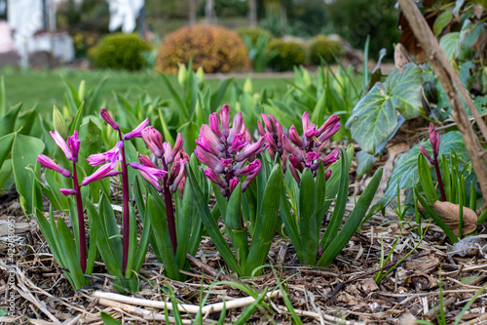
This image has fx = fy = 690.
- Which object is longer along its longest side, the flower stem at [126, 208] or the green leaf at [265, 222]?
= flower stem
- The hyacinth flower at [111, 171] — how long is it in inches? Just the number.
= 7.5
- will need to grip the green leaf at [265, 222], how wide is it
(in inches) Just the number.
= 0.9
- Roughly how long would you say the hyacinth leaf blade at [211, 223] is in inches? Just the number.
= 6.1
